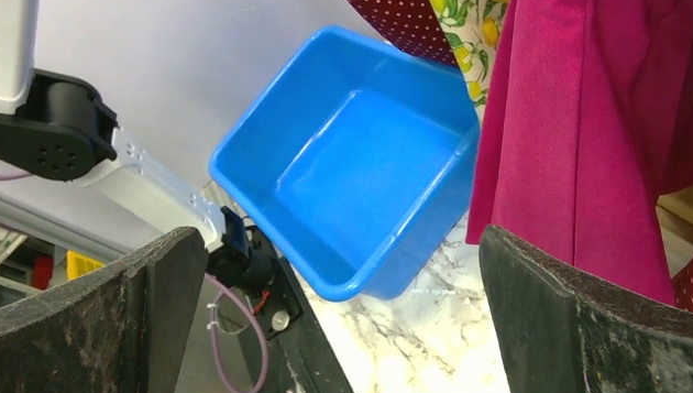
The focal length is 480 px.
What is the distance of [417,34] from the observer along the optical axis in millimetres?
496

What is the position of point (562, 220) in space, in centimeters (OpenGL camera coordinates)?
(11.9, -1.3, -25.9)

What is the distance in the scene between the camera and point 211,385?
0.71 meters

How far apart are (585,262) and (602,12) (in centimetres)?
13.1

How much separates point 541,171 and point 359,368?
1.387 feet

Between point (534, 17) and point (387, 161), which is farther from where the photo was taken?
point (387, 161)

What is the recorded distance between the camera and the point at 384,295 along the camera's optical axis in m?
0.59

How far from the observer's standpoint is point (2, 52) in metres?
0.38

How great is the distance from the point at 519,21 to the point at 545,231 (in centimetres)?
12.1

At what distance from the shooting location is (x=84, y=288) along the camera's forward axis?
9.5 cm

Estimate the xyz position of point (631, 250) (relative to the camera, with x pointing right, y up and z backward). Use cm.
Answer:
(14.6, -2.8, -24.1)

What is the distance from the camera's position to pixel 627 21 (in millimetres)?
208

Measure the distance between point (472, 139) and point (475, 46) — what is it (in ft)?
0.56

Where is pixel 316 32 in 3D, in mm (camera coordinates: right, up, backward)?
(-49, 268, -768)

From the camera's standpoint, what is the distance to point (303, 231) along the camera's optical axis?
0.71m

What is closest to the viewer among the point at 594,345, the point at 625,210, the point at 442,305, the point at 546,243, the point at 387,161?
the point at 594,345

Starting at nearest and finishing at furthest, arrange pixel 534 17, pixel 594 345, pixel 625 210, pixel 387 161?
pixel 594 345 < pixel 534 17 < pixel 625 210 < pixel 387 161

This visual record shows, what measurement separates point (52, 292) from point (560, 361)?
3.86 inches

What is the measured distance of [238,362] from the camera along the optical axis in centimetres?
70.4

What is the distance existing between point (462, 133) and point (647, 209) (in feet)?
1.44

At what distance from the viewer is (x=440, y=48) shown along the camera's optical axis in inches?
20.13

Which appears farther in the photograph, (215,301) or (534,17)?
(215,301)

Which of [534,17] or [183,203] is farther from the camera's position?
[183,203]
